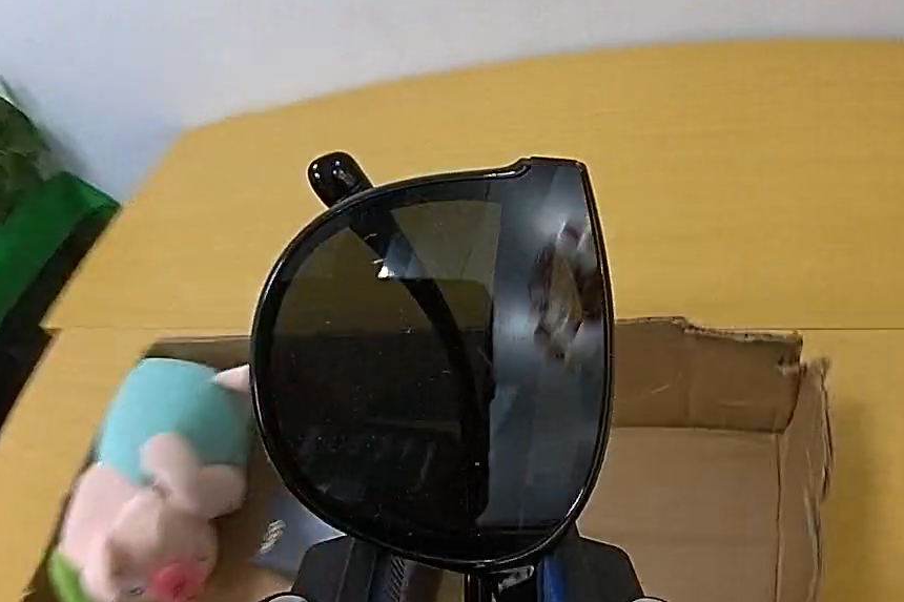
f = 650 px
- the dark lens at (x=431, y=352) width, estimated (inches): 2.3
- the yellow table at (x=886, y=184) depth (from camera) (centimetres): 43.6
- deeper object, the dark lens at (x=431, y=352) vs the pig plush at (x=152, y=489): pig plush
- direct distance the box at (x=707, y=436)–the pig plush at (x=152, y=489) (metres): 0.340
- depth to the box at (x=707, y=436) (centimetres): 35.7
